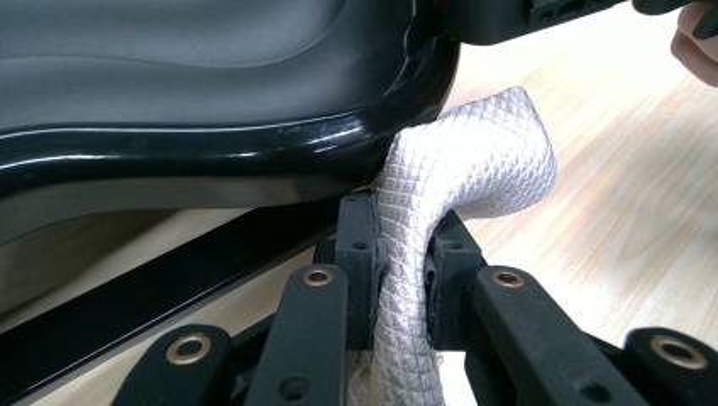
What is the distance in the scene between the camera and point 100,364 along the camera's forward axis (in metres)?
0.16

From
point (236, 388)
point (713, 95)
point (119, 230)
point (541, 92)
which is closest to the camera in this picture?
point (236, 388)

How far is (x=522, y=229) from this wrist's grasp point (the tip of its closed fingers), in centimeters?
13.3

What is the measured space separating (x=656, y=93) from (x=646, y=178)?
8.7 cm

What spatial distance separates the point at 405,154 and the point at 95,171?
0.241 ft

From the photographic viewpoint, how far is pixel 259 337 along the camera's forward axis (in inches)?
2.69

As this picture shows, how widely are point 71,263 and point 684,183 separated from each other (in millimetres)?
366

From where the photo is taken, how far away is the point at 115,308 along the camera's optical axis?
0.17 meters

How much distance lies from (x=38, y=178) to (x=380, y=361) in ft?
0.28

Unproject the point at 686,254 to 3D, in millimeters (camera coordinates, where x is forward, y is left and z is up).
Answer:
(220, -200, -32)

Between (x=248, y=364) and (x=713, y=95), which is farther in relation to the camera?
(x=713, y=95)

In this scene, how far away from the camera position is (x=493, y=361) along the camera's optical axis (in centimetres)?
6.7

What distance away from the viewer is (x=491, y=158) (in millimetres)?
91

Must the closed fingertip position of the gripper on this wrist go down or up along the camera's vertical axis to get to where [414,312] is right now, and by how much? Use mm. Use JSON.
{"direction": "down", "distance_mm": 18}

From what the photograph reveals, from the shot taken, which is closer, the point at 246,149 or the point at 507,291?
the point at 507,291

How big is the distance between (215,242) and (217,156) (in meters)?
0.10

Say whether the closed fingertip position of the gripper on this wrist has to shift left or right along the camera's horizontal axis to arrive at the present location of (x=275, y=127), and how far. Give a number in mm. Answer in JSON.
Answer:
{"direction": "left", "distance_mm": 33}

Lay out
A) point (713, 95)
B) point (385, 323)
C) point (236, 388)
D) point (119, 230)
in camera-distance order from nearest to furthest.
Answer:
point (236, 388) < point (385, 323) < point (119, 230) < point (713, 95)

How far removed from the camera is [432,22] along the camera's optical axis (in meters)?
0.13

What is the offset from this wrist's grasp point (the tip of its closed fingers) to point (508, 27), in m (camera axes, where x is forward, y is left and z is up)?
(0.002, -0.037, 0.061)

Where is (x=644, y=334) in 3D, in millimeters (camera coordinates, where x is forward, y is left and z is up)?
(60, -47, -22)

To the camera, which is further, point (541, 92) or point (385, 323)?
point (541, 92)

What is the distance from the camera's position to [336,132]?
100 mm

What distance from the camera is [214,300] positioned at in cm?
17.5

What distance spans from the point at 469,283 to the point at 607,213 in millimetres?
198

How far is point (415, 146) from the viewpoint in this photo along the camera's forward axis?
0.09 m

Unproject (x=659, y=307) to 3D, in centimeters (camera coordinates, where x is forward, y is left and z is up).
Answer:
(20.3, -16.9, -5.9)
